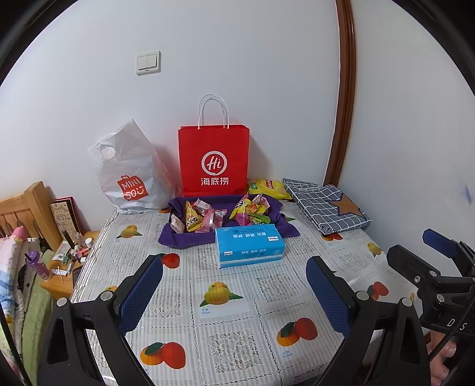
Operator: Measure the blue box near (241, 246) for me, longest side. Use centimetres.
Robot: 15.3 centimetres.
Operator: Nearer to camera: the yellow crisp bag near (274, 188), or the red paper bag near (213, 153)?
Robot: The red paper bag.
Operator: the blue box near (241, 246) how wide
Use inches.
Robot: 3.6 inches.
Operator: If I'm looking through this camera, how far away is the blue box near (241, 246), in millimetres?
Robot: 395 millimetres.
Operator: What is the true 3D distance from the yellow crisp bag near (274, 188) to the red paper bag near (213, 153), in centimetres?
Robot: 28.5 centimetres.
